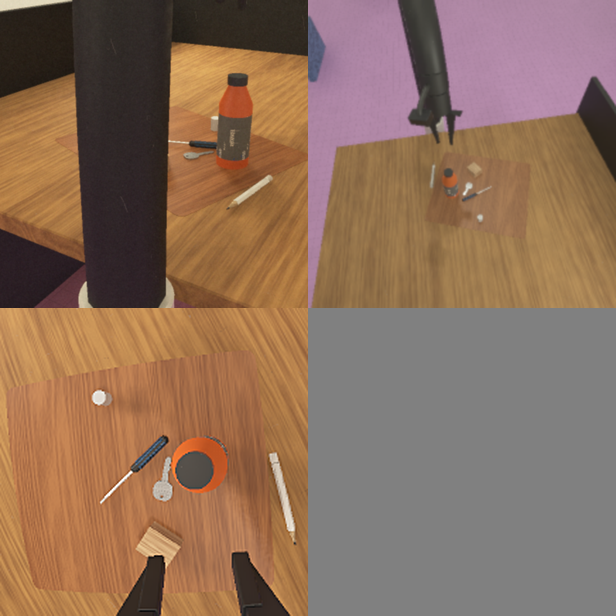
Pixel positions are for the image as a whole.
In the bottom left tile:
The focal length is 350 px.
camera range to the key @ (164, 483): 41.6 cm
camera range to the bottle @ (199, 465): 26.6 cm
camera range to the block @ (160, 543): 39.9 cm
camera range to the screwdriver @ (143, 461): 41.1 cm
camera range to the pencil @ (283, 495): 38.0 cm
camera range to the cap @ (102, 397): 40.3 cm
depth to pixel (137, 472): 42.6 cm
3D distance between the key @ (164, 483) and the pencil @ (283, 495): 14.2 cm
